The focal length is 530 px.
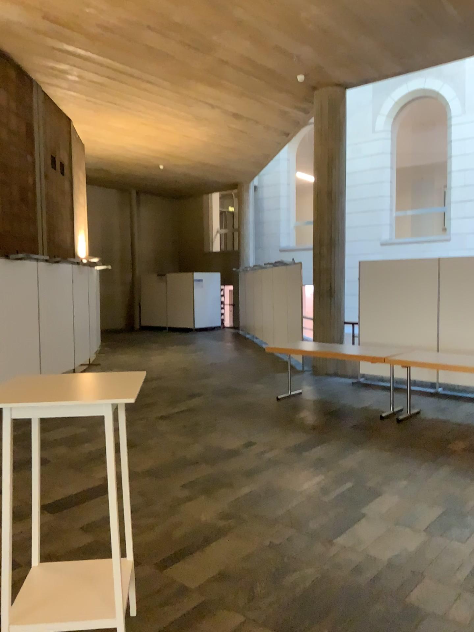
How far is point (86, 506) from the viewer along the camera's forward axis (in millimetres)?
3723

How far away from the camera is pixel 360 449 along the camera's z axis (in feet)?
16.1

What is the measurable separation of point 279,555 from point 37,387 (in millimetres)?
1784

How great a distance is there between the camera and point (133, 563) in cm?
297

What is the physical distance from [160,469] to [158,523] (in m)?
1.01

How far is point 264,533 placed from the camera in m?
3.32

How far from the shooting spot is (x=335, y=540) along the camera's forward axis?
10.6ft

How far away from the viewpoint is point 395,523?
344cm

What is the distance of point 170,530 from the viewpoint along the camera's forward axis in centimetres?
335

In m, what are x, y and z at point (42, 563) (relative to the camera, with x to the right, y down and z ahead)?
(-1.00, 1.31, 2.72)

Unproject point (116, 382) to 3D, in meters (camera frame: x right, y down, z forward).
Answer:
(-0.51, 0.31, 2.24)

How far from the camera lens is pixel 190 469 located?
175 inches

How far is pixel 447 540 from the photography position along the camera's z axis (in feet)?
10.6

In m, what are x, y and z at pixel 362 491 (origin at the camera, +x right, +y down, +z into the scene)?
(0.95, 1.37, 3.95)
